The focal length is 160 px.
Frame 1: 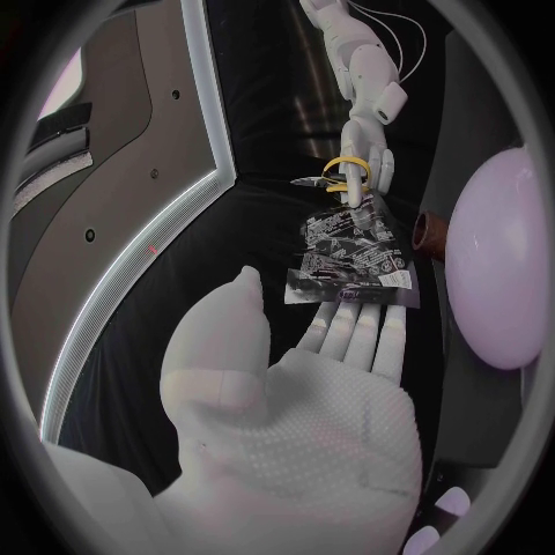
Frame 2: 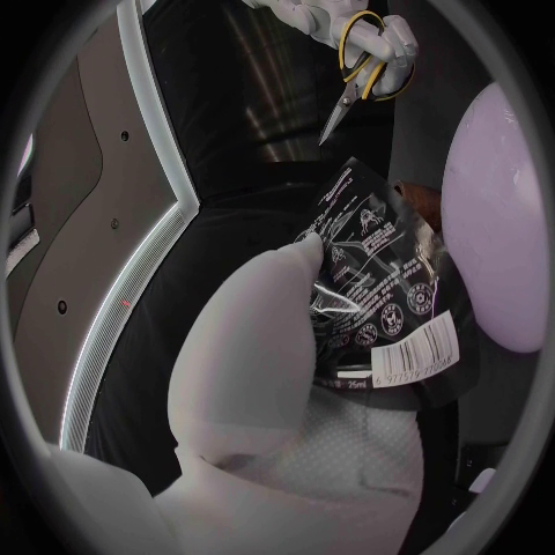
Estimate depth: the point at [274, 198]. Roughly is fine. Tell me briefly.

Somewhere near 1.26 meters.

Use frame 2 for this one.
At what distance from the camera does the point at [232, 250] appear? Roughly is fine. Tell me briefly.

Depth: 1.02 meters.

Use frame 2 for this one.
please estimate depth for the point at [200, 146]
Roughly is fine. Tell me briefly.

Its depth is about 1.14 meters.

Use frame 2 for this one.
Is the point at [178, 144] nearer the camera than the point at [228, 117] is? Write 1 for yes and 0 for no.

0

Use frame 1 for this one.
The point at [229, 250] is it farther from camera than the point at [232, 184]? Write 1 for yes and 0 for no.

0

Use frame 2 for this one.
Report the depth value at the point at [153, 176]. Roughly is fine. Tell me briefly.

That's 1.00 meters.

